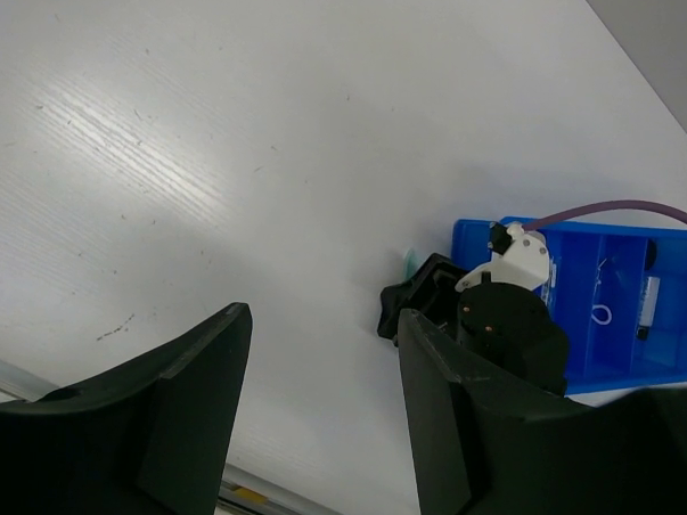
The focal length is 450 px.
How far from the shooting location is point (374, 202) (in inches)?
19.33

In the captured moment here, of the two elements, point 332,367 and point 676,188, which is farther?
point 676,188

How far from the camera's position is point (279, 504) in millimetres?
488

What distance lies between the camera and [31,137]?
372mm

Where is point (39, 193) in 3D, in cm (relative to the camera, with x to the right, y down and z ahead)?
(-26.0, -5.5, 37.8)

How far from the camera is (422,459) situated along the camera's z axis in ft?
0.347

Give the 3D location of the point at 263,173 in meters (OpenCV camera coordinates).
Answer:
(-0.079, -0.083, 0.445)

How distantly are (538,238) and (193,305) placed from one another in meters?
0.322

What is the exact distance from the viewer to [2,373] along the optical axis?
381mm

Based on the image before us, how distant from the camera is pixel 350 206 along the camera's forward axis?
1.580ft

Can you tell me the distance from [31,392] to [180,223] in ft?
0.652

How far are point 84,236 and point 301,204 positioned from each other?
0.662 ft

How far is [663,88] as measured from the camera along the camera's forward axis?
0.614 meters

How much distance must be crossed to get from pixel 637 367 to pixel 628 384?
0.070 metres

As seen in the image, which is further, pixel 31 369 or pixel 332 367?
pixel 332 367

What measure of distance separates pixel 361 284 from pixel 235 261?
0.457 ft

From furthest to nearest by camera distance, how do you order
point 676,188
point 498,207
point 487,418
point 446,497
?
point 676,188 > point 498,207 > point 446,497 > point 487,418

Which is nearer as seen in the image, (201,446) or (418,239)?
(201,446)

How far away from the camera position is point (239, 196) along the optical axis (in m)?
0.439

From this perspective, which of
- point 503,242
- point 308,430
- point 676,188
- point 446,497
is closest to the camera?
point 446,497

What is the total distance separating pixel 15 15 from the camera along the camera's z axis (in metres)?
0.361

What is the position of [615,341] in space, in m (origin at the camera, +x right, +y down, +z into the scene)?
(0.363, 0.111, 0.592)

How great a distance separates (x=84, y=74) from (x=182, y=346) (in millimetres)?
380
